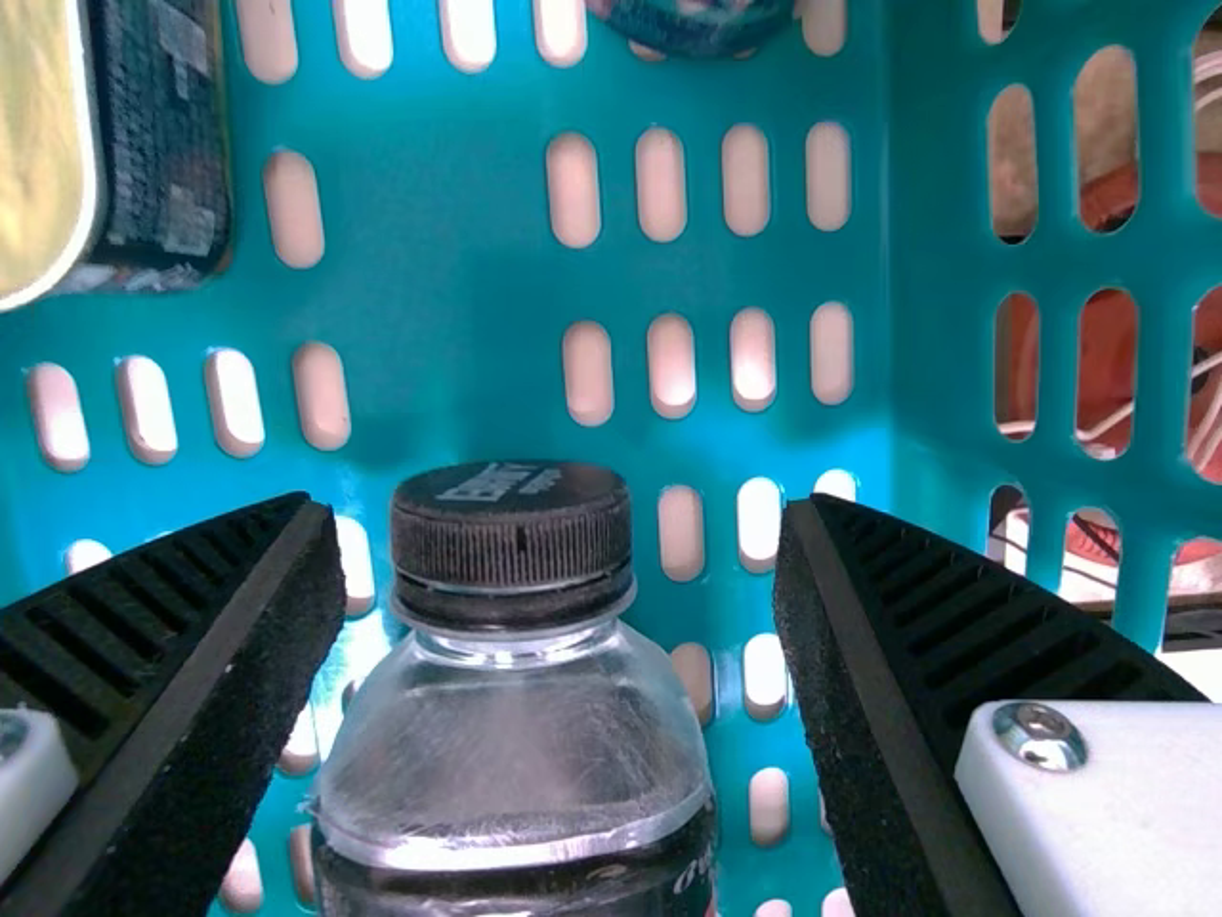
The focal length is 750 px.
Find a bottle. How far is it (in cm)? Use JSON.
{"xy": [516, 768], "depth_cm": 10.6}
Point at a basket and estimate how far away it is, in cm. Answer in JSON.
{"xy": [447, 297], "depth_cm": 15.4}
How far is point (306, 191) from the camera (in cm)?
14.8
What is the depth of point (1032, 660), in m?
0.080
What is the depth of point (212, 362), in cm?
15.2
